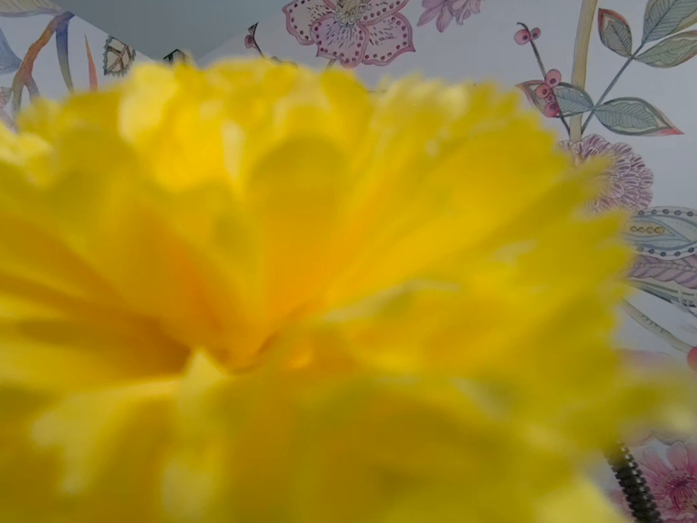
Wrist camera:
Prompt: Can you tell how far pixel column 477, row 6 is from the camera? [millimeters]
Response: Approximately 551 mm

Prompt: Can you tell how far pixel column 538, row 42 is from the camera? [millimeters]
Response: Approximately 532 mm

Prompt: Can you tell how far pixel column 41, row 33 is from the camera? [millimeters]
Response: Approximately 453 mm

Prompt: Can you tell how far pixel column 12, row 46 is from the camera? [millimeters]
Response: Approximately 413 mm

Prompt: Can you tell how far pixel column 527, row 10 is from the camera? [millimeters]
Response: Approximately 536 mm

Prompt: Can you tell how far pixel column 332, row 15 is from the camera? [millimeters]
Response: Approximately 603 mm

